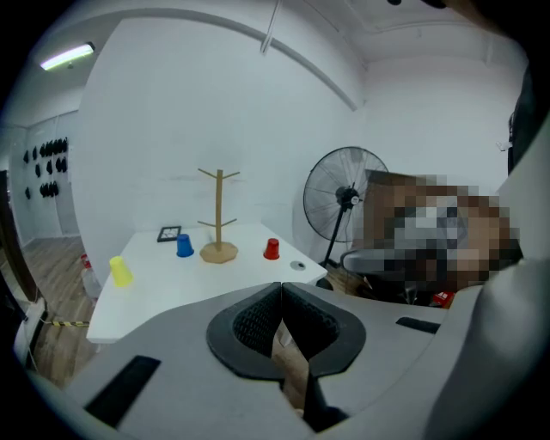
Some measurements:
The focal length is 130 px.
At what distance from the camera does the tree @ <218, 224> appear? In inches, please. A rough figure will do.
Approximately 19 inches.
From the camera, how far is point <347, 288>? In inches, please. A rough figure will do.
Roughly 57 inches from the viewpoint.
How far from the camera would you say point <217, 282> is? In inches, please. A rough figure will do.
Close to 15 inches.
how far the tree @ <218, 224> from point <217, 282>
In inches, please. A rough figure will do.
Straight line: 9 inches.
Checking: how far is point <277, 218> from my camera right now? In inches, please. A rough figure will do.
Around 41 inches.
